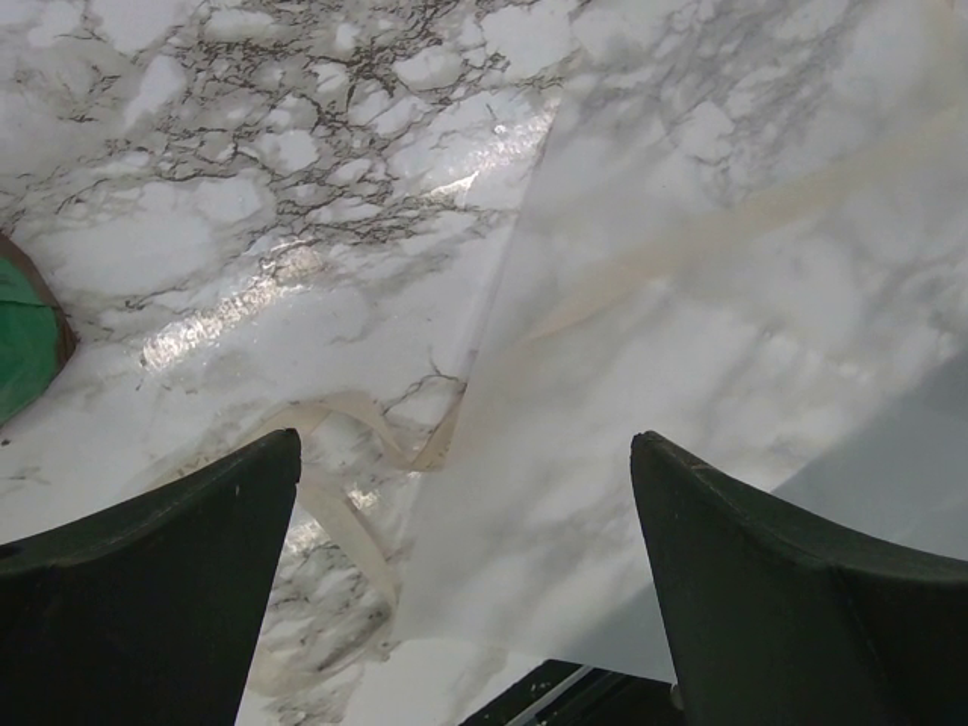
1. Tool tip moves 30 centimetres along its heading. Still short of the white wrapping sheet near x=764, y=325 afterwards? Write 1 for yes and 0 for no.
0
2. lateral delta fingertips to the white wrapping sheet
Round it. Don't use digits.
right: twenty-one centimetres
